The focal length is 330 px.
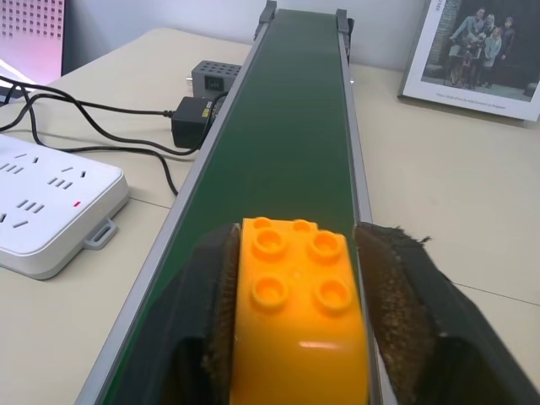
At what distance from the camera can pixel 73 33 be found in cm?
71.7

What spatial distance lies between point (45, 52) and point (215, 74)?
0.560 m

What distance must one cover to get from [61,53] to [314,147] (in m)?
0.742

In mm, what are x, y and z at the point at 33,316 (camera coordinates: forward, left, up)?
(195, 141, -68)

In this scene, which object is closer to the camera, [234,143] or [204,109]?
[234,143]

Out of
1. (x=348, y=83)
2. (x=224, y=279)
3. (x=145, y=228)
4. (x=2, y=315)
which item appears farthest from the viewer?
(x=348, y=83)

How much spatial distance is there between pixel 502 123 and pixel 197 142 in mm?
405

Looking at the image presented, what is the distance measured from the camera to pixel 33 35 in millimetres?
710

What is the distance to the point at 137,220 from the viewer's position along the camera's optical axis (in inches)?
10.24

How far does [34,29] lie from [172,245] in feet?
2.689

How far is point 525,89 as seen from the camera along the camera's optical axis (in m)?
0.424

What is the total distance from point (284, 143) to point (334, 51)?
0.218 meters

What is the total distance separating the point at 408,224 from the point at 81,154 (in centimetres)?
30.4

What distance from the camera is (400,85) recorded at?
0.466 metres

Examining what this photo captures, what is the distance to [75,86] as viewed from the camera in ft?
1.393

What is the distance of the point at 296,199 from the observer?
178 millimetres

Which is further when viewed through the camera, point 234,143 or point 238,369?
point 234,143

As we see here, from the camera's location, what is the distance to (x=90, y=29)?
0.700 m

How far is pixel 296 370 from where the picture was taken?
0.075m

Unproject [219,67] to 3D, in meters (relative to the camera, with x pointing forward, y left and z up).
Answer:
(0.408, 0.062, 0.167)

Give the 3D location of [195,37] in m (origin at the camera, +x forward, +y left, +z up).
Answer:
(0.604, 0.136, 0.303)

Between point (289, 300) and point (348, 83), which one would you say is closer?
point (289, 300)

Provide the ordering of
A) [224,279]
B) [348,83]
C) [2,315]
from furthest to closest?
[348,83] > [2,315] > [224,279]
